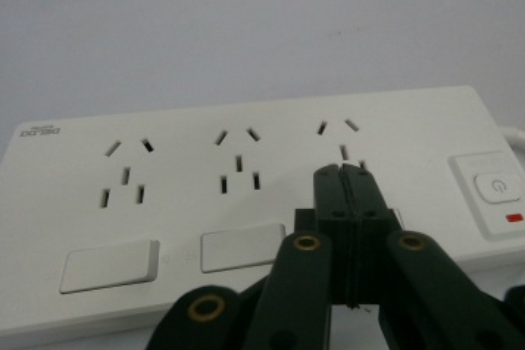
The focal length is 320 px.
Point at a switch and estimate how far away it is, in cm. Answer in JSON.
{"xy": [119, 265], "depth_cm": 10.5}
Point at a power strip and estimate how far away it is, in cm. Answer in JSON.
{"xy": [147, 199], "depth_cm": 12.0}
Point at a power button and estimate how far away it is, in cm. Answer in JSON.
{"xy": [499, 186], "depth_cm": 12.9}
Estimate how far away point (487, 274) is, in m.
0.133
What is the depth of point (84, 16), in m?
0.216
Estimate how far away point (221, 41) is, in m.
0.209
